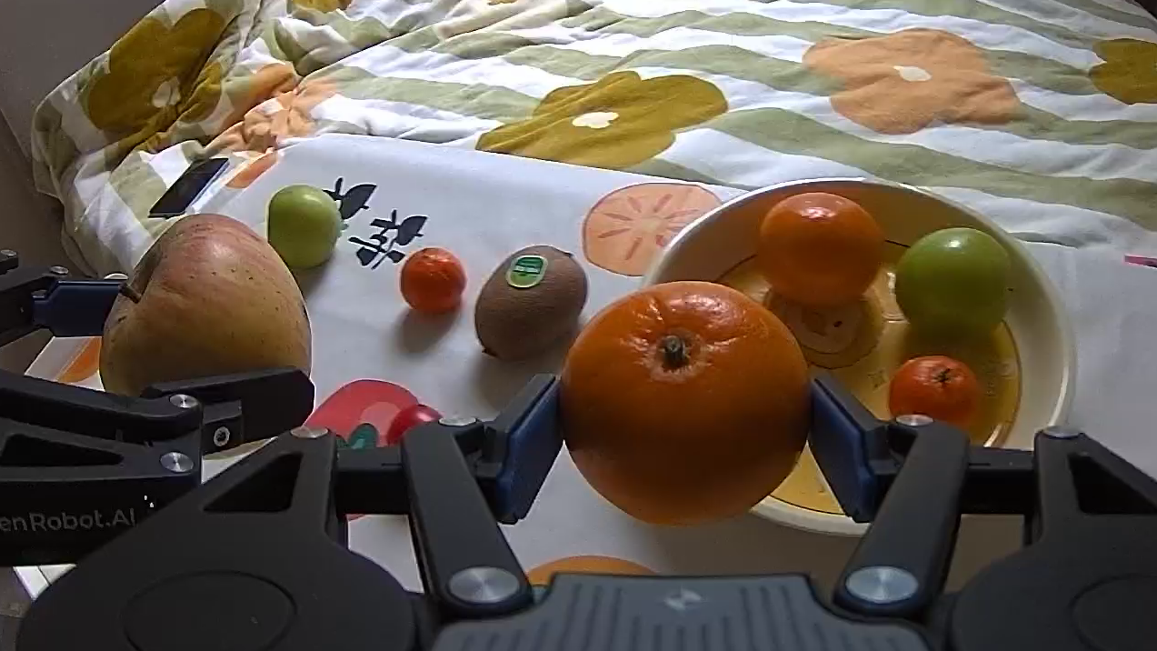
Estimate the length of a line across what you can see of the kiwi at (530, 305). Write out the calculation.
True size ≈ 6.0 cm
Edges: (515, 363), (546, 246)
Size in pixels = √((546 - 515)² + (363 - 246)²) = 121 px
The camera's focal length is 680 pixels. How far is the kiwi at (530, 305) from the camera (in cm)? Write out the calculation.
Depth = focal length × true size / size in pixels = 680 × 6.0 / 121 = 33.7 cm
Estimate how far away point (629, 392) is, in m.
0.12
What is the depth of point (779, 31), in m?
0.95
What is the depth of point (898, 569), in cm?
6.0
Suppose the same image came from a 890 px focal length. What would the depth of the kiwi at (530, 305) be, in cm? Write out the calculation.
Depth = focal length × true size / size in pixels = 890 × 6.0 / 121 = 44.1 cm
